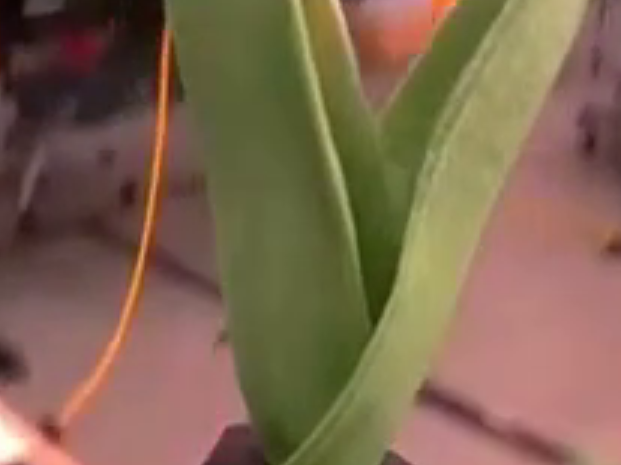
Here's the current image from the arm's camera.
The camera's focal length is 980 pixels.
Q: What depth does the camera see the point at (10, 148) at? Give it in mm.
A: 3427 mm
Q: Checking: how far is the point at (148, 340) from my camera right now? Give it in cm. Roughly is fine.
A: 258 cm
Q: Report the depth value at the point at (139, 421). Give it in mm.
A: 2226 mm
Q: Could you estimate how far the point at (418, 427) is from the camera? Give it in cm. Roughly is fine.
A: 224 cm
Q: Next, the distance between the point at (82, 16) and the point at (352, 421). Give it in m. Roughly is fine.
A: 2.32 m
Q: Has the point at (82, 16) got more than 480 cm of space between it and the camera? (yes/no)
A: No
